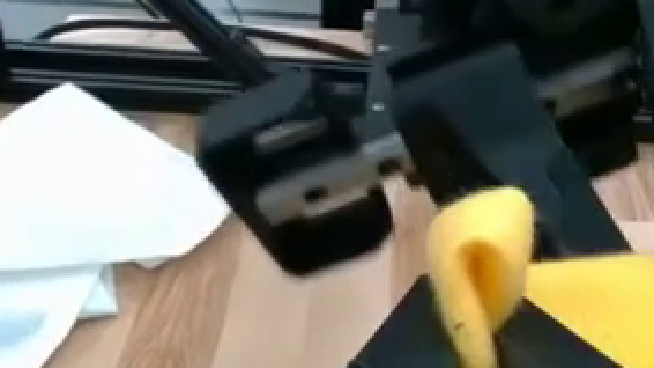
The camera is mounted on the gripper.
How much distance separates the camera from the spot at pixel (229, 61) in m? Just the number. 0.577
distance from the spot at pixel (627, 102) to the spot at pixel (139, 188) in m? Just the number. 0.352
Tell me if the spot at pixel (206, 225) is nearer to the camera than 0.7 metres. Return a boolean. True
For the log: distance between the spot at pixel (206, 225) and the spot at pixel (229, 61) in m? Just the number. 0.160
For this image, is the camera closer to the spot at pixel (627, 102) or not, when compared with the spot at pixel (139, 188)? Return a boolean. True
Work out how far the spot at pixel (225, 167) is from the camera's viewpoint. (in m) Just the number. 0.181
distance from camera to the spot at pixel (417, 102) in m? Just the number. 0.167
